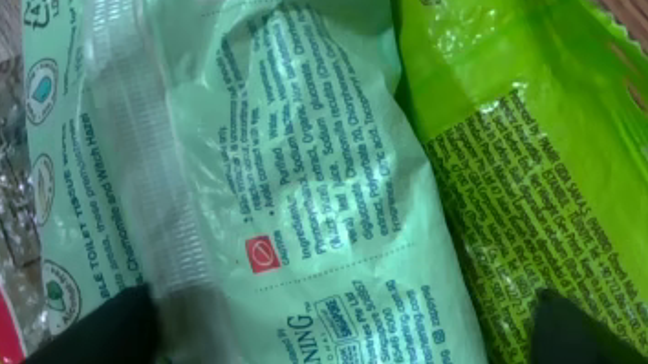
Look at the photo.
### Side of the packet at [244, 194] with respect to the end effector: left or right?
Left.

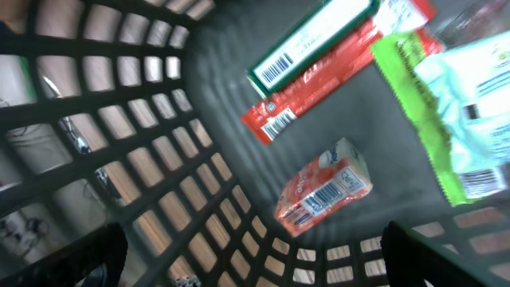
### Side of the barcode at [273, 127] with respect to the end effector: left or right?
Right.

